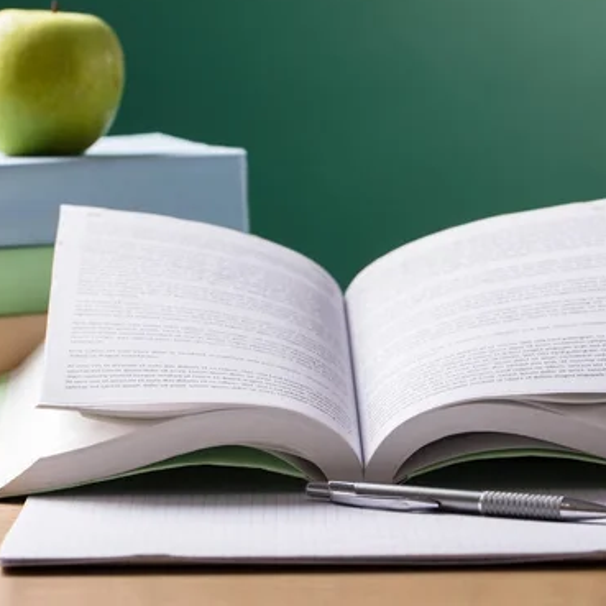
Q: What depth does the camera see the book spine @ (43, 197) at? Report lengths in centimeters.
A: about 106.7 cm
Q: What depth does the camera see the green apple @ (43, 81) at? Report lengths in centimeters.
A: about 109.3 cm
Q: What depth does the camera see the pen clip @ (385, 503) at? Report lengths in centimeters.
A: about 85.0 cm
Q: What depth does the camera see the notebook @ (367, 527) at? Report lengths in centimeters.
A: about 82.5 cm
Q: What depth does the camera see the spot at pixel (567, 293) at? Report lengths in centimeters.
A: about 93.2 cm
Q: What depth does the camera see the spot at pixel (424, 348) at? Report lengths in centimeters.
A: about 92.4 cm
